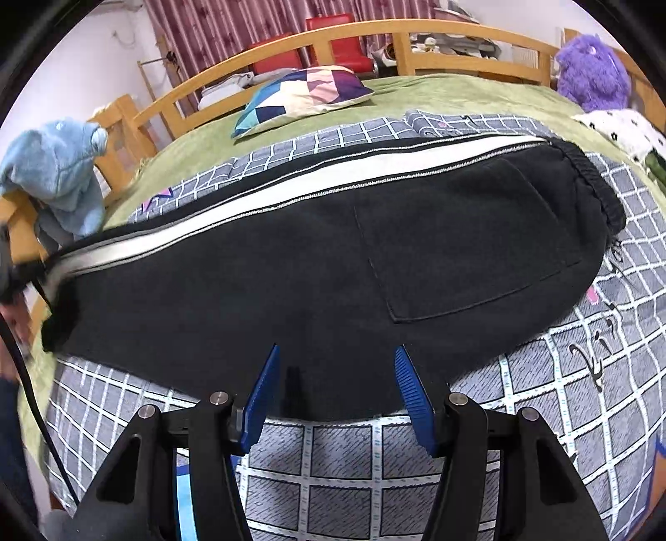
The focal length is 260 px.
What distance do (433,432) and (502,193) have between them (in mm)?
219

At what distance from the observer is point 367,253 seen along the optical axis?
0.20 meters

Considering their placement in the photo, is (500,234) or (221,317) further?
(221,317)

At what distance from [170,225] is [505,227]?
0.40m

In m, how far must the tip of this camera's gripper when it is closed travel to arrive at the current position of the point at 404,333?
0.06

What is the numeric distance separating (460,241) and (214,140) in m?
0.77

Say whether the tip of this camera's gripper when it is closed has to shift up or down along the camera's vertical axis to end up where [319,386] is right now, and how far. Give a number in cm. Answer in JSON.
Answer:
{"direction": "down", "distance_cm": 3.0}

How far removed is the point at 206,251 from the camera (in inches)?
9.85

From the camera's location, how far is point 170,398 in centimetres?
16.7

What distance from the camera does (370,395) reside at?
0.479 ft

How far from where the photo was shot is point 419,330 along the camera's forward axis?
161mm

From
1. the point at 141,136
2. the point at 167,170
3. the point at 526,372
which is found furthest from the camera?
the point at 141,136

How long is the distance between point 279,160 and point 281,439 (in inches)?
15.20

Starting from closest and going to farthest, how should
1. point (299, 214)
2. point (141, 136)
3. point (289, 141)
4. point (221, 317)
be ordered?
point (221, 317), point (299, 214), point (289, 141), point (141, 136)

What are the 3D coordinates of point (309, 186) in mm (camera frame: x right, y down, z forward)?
(-30, -105, 263)

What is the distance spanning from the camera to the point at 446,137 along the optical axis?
25.3cm

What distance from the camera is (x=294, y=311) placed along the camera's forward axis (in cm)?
19.0

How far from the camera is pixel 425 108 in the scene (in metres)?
0.45

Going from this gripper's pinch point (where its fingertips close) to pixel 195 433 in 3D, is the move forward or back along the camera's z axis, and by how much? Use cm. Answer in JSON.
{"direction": "back", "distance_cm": 7.2}

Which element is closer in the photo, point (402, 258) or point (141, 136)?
point (402, 258)

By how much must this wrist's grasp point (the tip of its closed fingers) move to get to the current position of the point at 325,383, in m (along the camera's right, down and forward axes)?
(-0.009, 0.027, 0.027)

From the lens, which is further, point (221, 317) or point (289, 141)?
point (289, 141)

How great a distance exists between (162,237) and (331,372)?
302 mm

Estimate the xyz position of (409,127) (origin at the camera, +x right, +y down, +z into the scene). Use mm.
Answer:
(121, -262, 362)

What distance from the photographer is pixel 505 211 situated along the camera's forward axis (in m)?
0.18

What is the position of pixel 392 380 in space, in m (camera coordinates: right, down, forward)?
(0.034, 0.060, 0.149)

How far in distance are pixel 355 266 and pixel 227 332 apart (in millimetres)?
118
